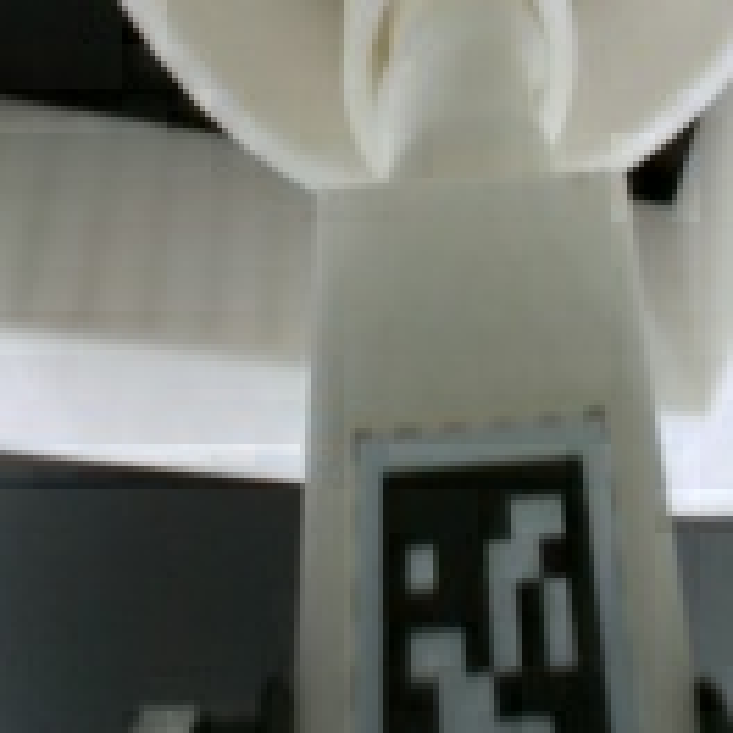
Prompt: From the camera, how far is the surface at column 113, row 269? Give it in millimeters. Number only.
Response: 154

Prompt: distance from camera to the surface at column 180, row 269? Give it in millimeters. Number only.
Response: 155

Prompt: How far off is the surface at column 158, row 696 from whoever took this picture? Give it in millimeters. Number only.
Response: 277

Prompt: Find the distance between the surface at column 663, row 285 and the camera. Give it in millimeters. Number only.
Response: 162

